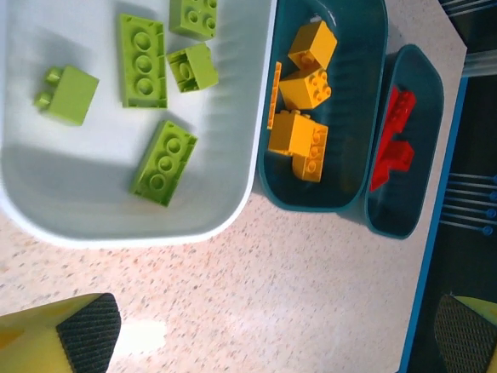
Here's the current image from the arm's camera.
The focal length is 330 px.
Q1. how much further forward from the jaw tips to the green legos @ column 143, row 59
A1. About 19.1 centimetres along the axis.

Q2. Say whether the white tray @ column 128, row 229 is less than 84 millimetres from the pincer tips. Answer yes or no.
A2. No.

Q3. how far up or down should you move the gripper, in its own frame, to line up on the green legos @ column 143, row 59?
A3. The gripper should go 4.9 centimetres up.

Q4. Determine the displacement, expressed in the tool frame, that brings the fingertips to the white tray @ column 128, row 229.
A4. Shift 9.7 centimetres left, 4.7 centimetres down and 11.0 centimetres forward.

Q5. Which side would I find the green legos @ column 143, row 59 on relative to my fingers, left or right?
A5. Easy: left.

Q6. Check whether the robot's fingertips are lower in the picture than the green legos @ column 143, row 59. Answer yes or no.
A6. Yes.

